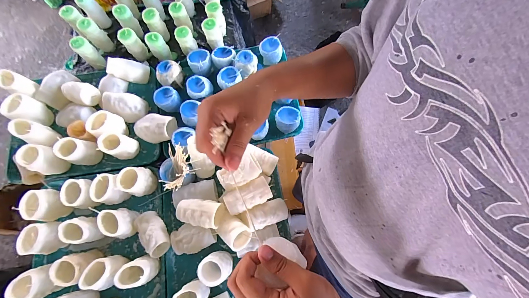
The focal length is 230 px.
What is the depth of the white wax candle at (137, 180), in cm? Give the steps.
Edge pixels: (116, 181), (157, 181)
True size ~ 11.7 cm
Apparent size = 157 - 116 = 41 px
Distance from the camera = focal length * true size / apparent size = 230 * 11.7 / 41 = 65.6 cm
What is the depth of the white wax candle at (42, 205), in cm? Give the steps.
Edge pixels: (17, 209), (73, 209)
True size ~ 15.3 cm
Apparent size = 73 - 17 = 56 px
Distance from the camera = focal length * true size / apparent size = 230 * 15.3 / 56 = 62.8 cm
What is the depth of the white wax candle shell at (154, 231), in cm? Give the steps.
Edge pixels: (142, 213), (163, 255)
True size ~ 12.5 cm
Apparent size = sqrt((163 - 142)**2 + (255 - 213)**2) = 47 px
Distance from the camera = focal length * true size / apparent size = 230 * 12.5 / 47 = 61.2 cm
